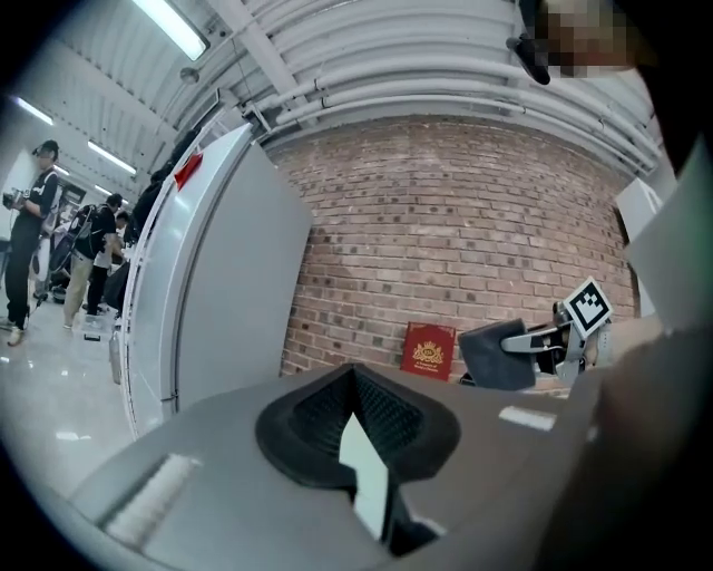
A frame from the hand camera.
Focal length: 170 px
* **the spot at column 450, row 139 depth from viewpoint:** 832 millimeters
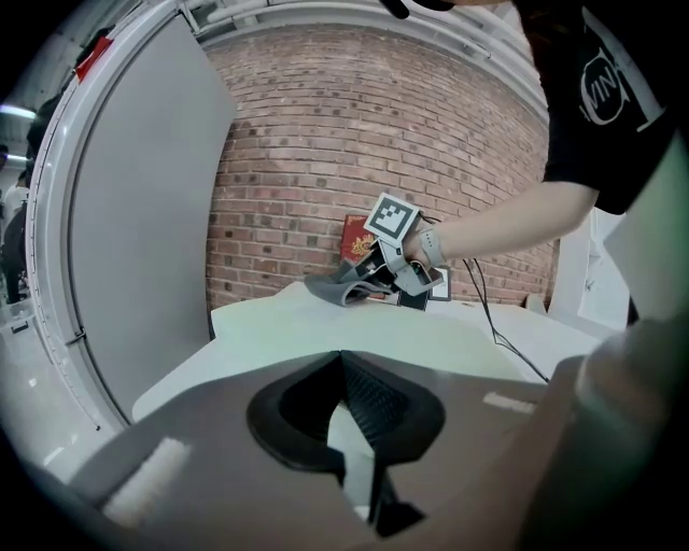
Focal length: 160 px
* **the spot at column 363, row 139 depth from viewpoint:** 571 millimeters
